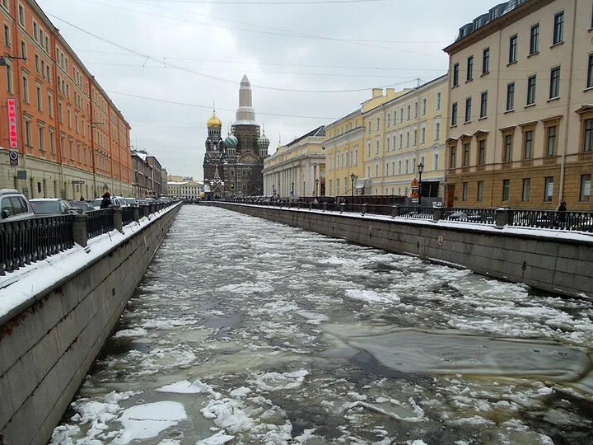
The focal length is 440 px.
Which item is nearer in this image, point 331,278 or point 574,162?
point 331,278

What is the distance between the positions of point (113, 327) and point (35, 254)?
2.71m

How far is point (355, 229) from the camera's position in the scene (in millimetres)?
25452

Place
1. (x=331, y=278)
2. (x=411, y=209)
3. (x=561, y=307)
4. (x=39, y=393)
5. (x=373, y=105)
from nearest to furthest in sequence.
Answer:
(x=39, y=393)
(x=561, y=307)
(x=331, y=278)
(x=411, y=209)
(x=373, y=105)

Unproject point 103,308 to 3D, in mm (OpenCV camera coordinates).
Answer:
(-3365, 1504, 7850)

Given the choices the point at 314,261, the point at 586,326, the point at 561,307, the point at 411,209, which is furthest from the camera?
the point at 411,209

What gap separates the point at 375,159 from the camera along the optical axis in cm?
5891

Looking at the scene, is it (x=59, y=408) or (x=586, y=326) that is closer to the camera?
(x=59, y=408)

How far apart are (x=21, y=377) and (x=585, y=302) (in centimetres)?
1146

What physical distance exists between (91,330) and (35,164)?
35.7 metres

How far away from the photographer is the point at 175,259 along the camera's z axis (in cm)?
1801

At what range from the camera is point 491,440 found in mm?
4563

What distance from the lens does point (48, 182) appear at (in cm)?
4009

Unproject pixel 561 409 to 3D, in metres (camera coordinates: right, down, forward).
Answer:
(3.20, 2.27, 5.19)

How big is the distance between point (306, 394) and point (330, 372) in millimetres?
807

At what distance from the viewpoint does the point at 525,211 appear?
13780 millimetres

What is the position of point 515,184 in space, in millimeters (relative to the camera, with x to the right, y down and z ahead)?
(15669, -2741, 30892)

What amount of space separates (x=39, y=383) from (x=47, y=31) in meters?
47.3

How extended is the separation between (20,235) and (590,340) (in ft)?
30.2

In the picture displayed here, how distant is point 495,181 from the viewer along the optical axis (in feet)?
108

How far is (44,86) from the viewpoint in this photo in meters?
40.4

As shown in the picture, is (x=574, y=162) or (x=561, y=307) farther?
(x=574, y=162)

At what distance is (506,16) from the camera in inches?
1259
